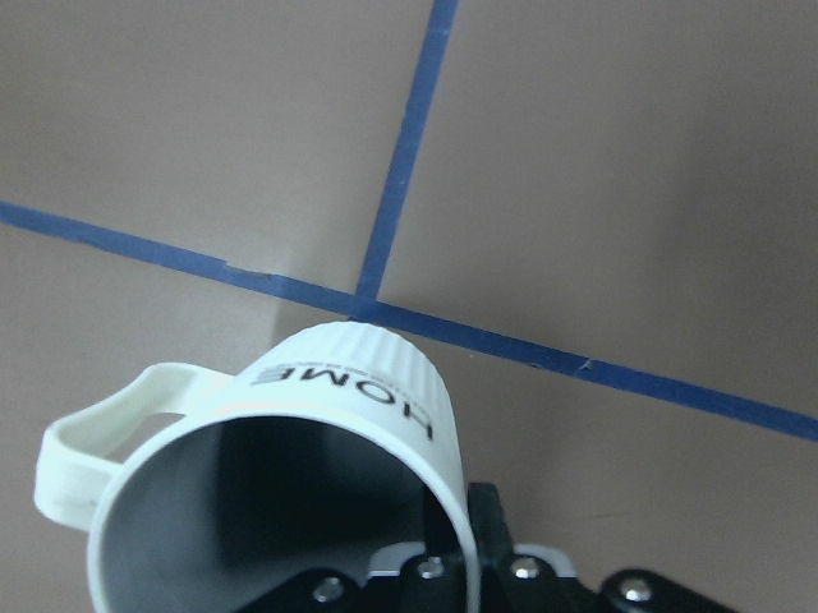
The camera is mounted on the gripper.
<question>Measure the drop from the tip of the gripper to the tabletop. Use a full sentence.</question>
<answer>To bring its tips level with the tabletop, the hand must descend 0.102 metres.</answer>
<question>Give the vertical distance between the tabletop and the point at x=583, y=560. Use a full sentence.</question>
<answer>Measured up from the tabletop, the point at x=583, y=560 is at 0.000 metres.</answer>
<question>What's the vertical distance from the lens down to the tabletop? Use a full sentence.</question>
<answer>The lens's height over the tabletop is 0.256 metres.</answer>
